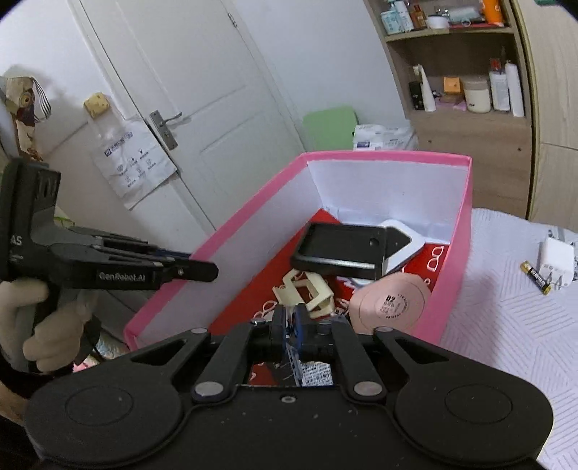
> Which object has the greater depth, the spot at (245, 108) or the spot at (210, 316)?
spot at (245, 108)
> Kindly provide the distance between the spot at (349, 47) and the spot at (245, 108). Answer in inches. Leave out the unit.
25.7
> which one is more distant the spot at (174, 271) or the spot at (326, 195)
spot at (326, 195)
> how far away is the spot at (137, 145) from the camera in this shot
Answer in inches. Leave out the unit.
38.2
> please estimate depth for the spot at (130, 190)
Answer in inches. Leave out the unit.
39.2
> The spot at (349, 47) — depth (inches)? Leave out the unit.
40.1
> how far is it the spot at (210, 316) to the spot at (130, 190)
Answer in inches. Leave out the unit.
39.3
